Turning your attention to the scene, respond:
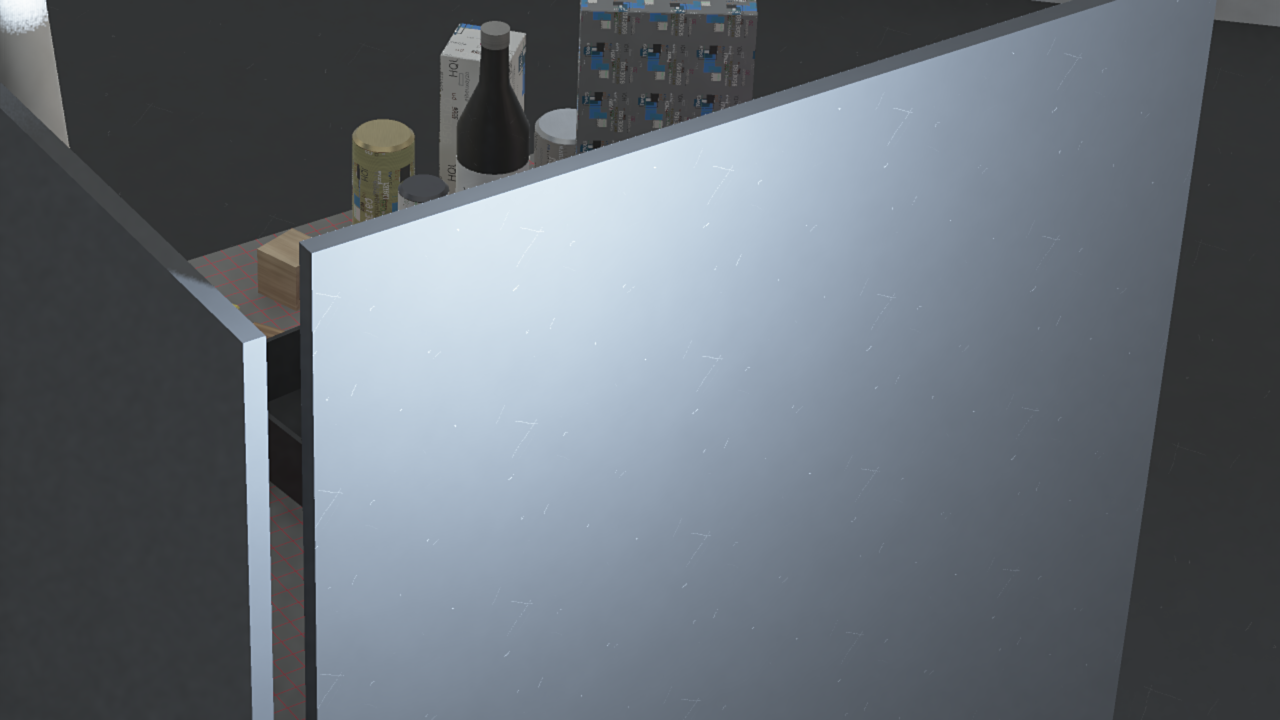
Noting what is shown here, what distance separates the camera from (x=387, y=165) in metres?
3.870

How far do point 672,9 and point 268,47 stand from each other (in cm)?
240.1

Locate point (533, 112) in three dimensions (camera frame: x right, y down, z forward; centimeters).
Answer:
(-17.1, -39.8, 587.9)

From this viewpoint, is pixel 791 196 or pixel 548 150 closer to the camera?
pixel 791 196

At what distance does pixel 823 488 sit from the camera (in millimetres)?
3339

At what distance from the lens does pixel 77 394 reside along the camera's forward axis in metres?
3.176

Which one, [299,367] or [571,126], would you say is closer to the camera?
[299,367]

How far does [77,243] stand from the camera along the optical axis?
10.084ft

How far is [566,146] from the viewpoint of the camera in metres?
3.914

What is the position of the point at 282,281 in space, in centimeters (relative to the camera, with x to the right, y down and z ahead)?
(-37.3, -8.2, 380.7)

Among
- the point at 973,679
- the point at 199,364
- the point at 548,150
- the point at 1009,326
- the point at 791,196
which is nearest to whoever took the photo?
the point at 199,364

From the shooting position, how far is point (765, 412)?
3.241 meters

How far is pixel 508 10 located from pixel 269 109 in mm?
517

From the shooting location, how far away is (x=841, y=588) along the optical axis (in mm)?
3426

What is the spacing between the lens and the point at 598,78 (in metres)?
3.750

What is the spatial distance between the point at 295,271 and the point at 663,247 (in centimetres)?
81.5

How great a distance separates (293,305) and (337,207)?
1.813 metres
